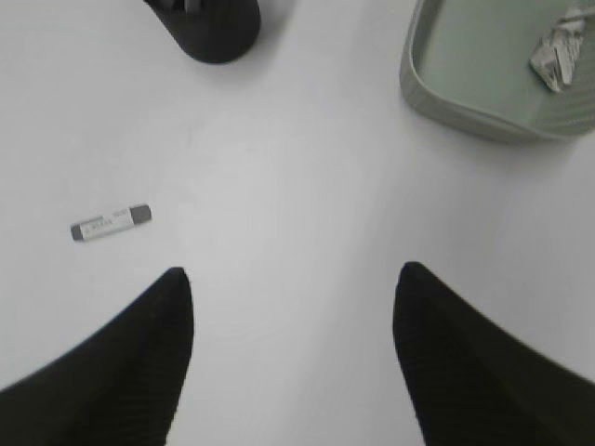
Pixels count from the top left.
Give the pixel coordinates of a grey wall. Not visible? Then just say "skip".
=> skip
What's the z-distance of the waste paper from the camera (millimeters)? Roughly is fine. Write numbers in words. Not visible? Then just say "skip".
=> three hundred seventy-one millimetres
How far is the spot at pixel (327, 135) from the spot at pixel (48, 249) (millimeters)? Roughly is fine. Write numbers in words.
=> two hundred sixty-one millimetres
